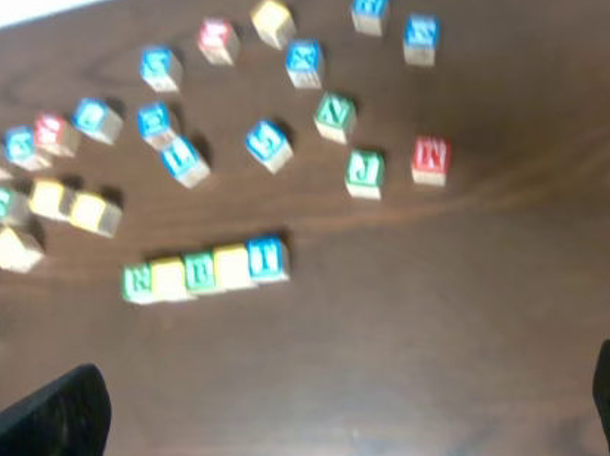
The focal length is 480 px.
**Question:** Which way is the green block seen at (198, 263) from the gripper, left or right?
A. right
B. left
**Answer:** B

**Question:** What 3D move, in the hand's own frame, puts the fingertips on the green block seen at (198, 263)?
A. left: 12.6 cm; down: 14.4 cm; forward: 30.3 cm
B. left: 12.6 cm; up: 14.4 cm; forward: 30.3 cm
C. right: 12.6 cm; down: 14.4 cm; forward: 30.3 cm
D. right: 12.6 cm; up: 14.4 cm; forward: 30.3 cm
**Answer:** A

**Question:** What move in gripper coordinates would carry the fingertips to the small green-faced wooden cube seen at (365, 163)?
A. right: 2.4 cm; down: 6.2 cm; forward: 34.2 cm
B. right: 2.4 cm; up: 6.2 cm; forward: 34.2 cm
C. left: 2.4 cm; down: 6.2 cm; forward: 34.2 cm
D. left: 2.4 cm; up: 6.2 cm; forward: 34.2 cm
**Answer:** A

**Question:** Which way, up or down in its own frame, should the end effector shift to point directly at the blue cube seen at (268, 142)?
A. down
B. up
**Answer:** A

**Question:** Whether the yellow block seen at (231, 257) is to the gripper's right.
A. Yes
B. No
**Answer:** B

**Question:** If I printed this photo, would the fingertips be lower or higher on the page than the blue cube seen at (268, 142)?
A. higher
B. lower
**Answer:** B

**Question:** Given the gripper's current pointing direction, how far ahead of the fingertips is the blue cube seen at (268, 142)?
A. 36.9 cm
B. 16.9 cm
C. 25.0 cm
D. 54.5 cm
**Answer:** A

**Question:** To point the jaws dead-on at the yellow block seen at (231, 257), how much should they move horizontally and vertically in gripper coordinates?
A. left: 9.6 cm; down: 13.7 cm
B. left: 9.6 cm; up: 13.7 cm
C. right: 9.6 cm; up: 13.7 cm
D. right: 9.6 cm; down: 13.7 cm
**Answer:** A

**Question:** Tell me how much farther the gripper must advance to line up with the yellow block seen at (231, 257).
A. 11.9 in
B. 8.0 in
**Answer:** A

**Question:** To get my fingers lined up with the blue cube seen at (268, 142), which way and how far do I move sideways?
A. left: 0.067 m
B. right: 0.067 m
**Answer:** A

